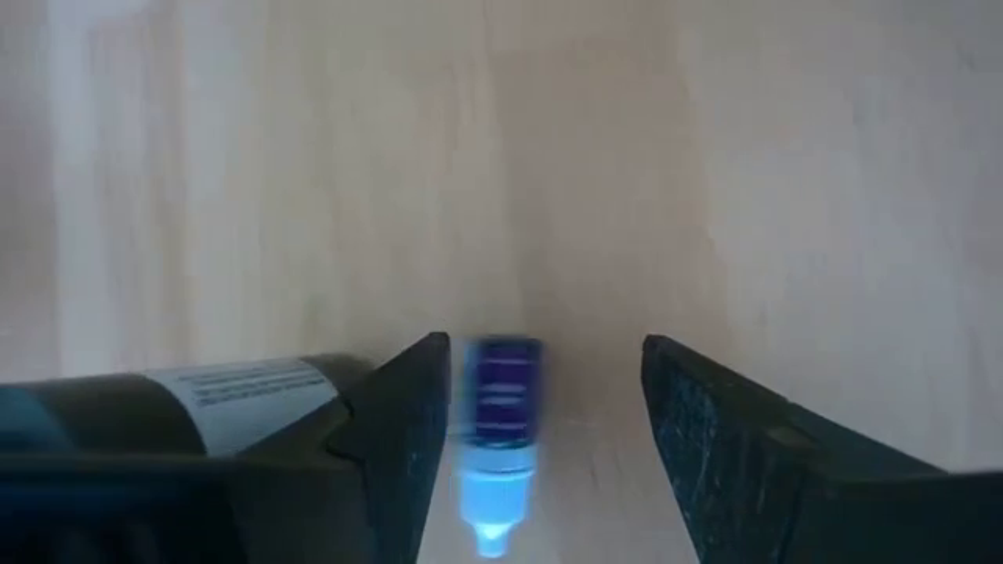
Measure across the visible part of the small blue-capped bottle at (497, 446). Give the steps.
Real span ≈ 1.3 cm
Opposite edges: (464, 444), (534, 449)
Span in pixels = √((534 − 464)² + (449 − 444)²) = 70 px
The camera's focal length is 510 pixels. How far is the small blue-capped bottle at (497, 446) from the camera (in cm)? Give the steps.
Distance from the camera = focal length × real span / span in pixels = 510 × 1.3 / 70 = 9.5 cm
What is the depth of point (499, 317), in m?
0.10
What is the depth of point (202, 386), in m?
0.07
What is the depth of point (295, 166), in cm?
10.6
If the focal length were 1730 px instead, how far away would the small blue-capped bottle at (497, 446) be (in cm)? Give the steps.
Distance from the camera = focal length × real span / span in pixels = 1730 × 1.3 / 70 = 32.1 cm
